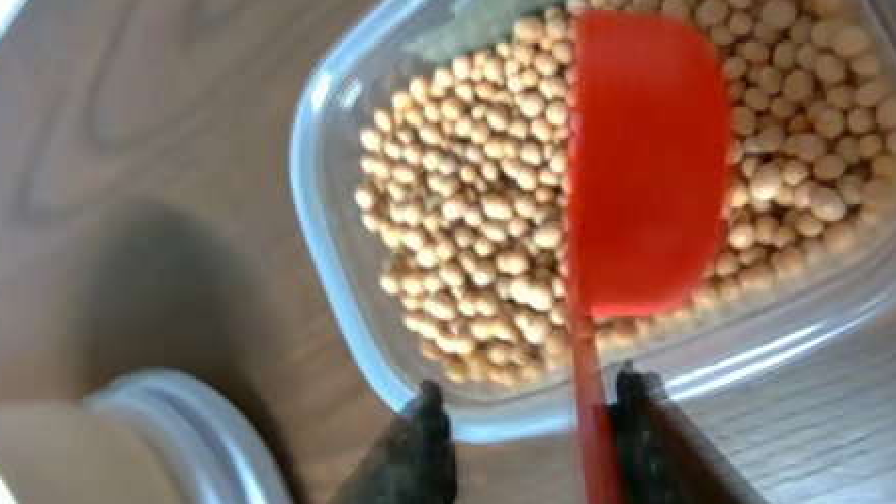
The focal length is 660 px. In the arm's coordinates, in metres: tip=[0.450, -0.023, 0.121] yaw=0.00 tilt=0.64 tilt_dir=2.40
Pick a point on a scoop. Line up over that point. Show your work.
Scoop: at (652, 110)
Where the gripper would land: (650, 356)
Gap right in the image ~ 0.009 m
Gap up in the image ~ 0.053 m
Image right, in the arm's axes = (cos(yaw), sin(yaw)) = (cos(0.00), sin(0.00)) = (1.000, 0.000)
Image up, in the arm's axes = (-sin(yaw), cos(yaw)) = (0.000, 1.000)
Move = gap right * image right + gap up * image up = 0.009 * (1.000, 0.000) + 0.053 * (0.000, 1.000) = (0.009, 0.053) m
Goal = tip + move = (0.450, -0.023) + (0.009, 0.053) = (0.459, 0.030) m
Length of the move = sqrt(0.009**2 + 0.053**2) = 0.054 m
Already lined up (within 0.02 m)? 0.054 >= 0.02, so no
